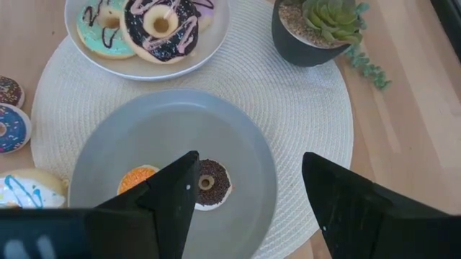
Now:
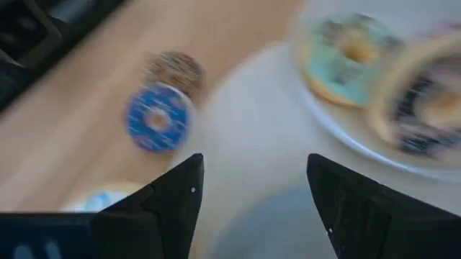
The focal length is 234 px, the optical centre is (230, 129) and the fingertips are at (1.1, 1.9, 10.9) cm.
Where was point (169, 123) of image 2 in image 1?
[5, 128]
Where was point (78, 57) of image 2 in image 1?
out of view
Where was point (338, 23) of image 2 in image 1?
[89, 6]
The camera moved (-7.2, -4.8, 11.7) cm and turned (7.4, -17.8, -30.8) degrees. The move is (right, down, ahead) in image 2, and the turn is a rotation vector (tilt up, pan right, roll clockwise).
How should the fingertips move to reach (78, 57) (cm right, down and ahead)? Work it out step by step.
Match in image 1: out of view, so can't triangulate
Estimated depth: about 20.6 cm
Right of the camera: about -13.6 cm
Down from the camera: about -6.4 cm
From the fingertips = (right, down, depth) - fingertips = (-13.6, -6.4, 20.6) - (1.1, 1.9, 10.9) = (-14.7, -8.3, 9.7) cm
Is that point where the fingertips would close? no
